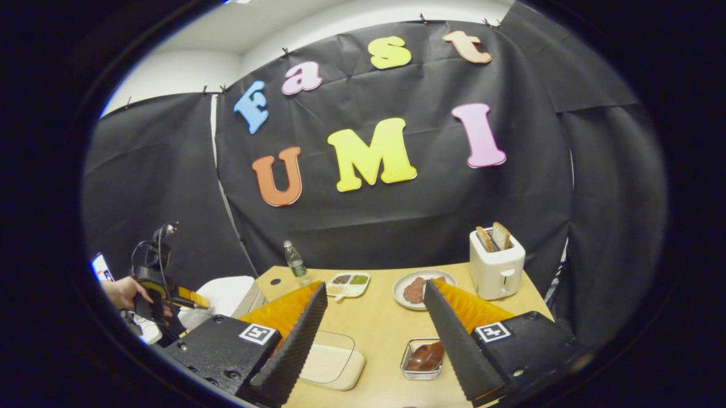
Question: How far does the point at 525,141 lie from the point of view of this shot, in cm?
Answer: Approximately 59.9 centimeters.

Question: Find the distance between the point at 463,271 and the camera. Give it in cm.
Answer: Close to 59.3 centimeters.

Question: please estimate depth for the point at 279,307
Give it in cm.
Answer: Somewhere near 10.0 centimeters.

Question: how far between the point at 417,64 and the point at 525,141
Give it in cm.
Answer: About 63.6 centimeters.

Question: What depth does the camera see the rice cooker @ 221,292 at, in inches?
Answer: 18.0 inches from the camera.

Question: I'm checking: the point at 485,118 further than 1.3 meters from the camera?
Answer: No

